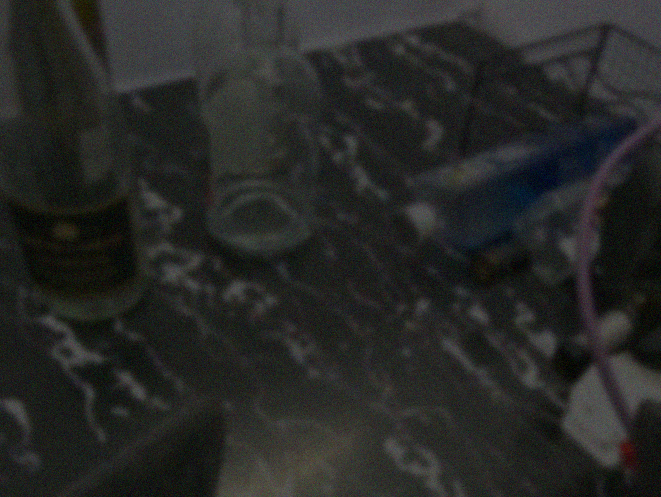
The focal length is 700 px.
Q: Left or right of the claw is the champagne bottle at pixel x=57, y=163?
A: Left
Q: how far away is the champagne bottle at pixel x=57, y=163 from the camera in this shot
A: 42.2 cm
